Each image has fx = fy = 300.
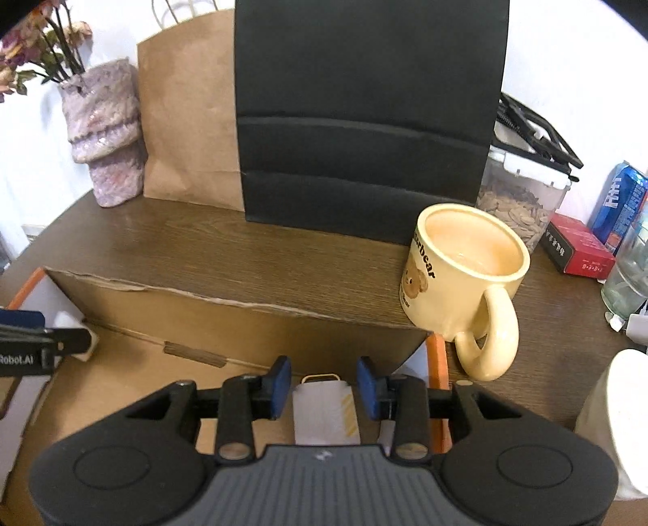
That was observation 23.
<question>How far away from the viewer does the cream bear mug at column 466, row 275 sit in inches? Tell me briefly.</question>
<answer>I'd say 7.2 inches.</answer>
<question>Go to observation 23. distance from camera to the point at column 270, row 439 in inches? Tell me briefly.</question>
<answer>Somewhere near 6.9 inches.</answer>
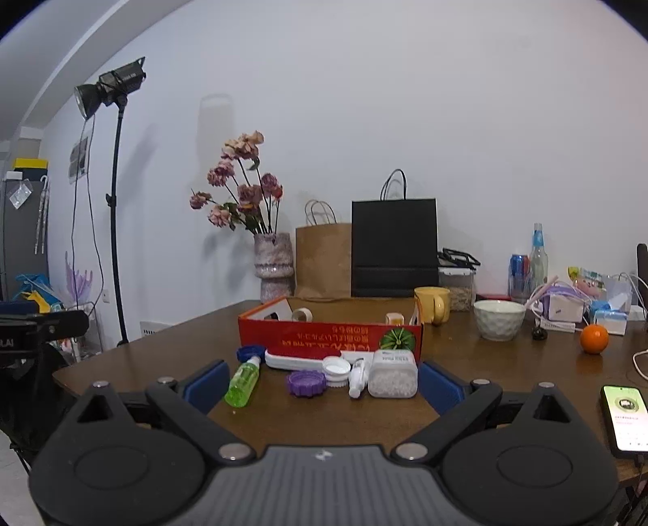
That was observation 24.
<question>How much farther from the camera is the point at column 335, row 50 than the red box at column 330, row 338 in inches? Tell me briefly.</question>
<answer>Roughly 15.2 inches.</answer>
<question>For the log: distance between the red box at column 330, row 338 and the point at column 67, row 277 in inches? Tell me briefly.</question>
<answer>About 93.1 inches apart.</answer>
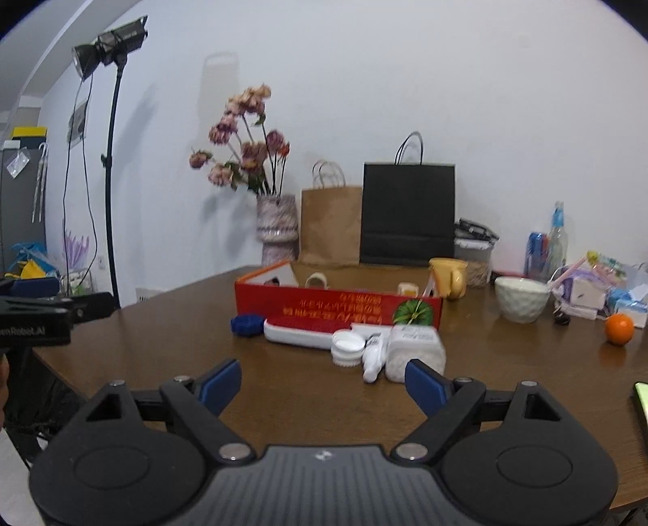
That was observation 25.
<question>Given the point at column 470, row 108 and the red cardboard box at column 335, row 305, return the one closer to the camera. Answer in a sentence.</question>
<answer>The red cardboard box at column 335, row 305 is in front.</answer>
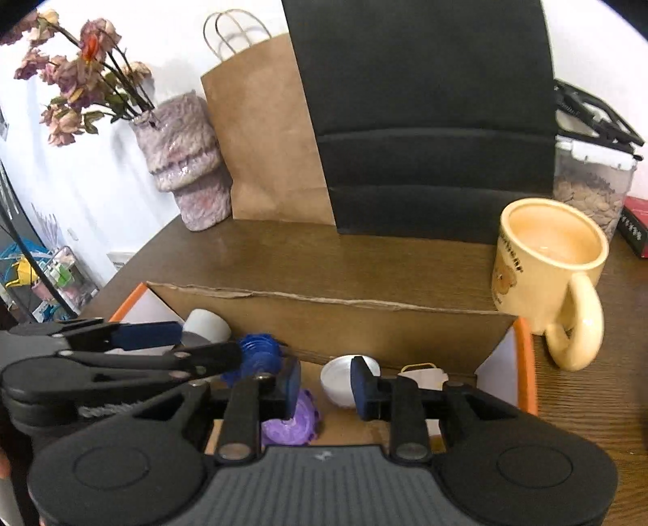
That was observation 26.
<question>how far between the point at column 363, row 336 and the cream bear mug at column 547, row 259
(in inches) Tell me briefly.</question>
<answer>Estimated: 5.5 inches.</answer>
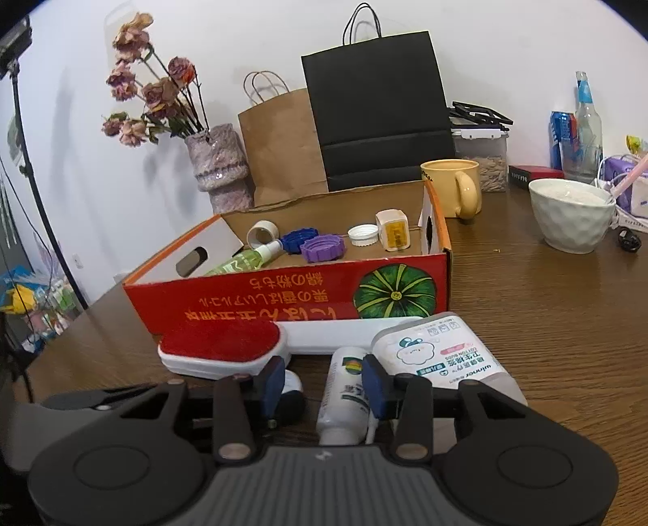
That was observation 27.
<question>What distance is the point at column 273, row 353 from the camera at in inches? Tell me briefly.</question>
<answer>Looks like 8.2 inches.</answer>
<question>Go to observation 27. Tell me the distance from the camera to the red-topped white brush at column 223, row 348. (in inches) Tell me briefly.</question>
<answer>I'd say 8.8 inches.</answer>
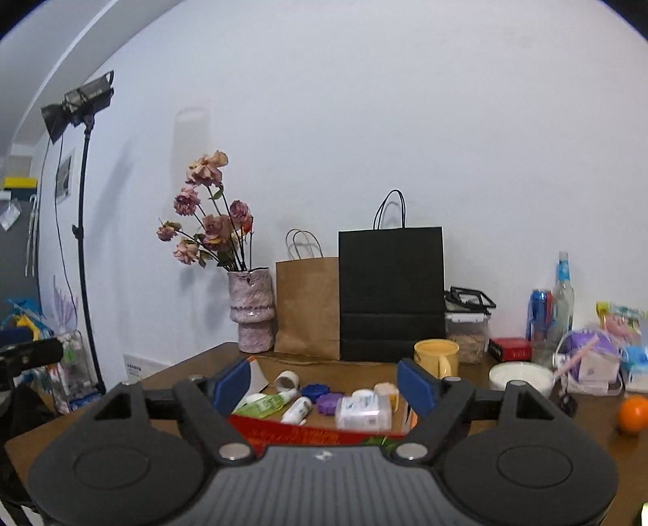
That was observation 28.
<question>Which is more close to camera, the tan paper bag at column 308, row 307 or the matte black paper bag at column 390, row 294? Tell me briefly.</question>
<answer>The matte black paper bag is nearer.</answer>
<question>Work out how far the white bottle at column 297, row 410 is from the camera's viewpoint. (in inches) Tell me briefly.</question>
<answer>I'd estimate 18.2 inches.</answer>
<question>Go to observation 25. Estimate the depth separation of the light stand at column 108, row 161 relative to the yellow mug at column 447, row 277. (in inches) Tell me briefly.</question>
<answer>The gap is 6.7 inches.</answer>
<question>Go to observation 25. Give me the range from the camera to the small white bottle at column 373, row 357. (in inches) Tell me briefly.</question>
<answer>I'd say 13.0 inches.</answer>
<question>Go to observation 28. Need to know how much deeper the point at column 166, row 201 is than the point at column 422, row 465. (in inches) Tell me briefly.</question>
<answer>That's about 39.4 inches.</answer>
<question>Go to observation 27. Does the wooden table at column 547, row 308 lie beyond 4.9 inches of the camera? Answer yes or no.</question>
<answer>Yes.</answer>
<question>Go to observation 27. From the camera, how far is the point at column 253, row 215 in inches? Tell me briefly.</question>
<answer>Somewhere near 18.0 inches.</answer>
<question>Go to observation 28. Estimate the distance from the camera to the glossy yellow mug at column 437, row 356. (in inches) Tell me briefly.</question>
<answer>It's 21.2 inches away.</answer>
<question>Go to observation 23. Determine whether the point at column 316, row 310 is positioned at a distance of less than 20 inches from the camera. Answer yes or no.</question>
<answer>Yes.</answer>
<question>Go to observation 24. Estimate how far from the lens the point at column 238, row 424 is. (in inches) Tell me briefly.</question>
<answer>12.4 inches, roughly.</answer>
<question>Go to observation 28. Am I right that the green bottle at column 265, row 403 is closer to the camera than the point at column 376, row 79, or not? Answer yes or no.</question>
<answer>Yes.</answer>
